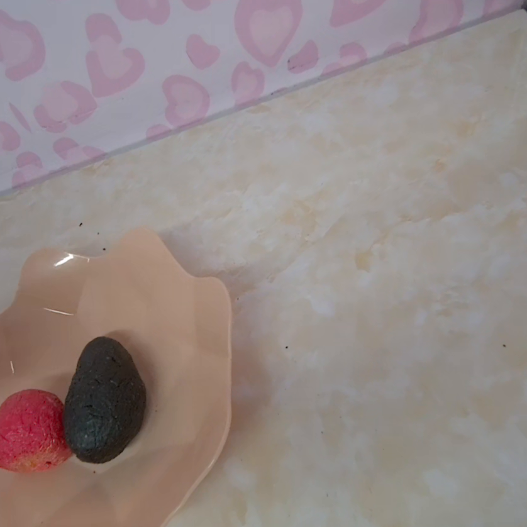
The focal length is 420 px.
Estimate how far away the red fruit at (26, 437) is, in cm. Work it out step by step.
Actual size ≈ 5.3 cm
Edge pixels: (19, 392), (33, 472)
Size in the image = sqrt((33 - 19)^2 + (472 - 392)^2) = 81 px
Distance = focal length * actual size / size in the image = 420 * 5.3 / 81 = 27.5 cm
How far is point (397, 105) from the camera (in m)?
0.43
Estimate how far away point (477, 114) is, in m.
0.39
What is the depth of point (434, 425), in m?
0.28
